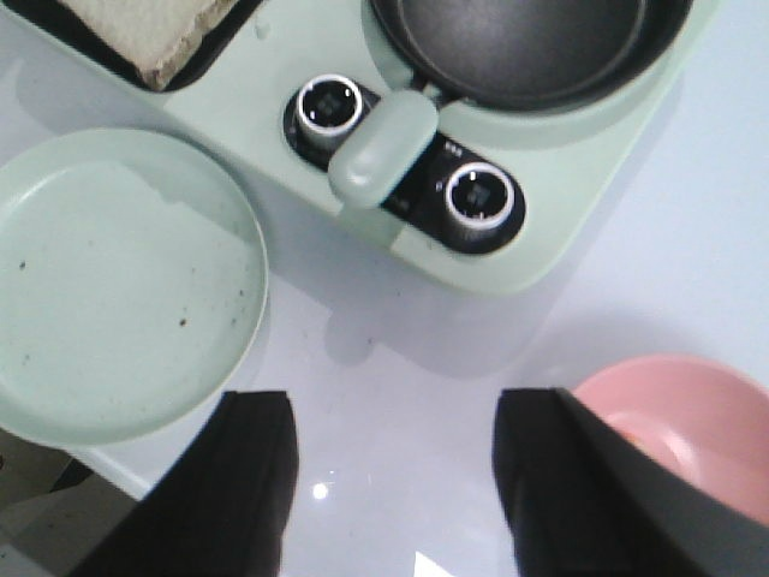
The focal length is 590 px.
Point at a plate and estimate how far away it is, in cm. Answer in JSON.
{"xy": [109, 290], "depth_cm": 34.6}
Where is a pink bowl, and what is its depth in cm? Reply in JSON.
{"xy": [685, 421], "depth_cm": 31.4}
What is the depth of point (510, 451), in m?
0.099
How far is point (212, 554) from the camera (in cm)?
7.1
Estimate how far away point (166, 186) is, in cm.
35.7
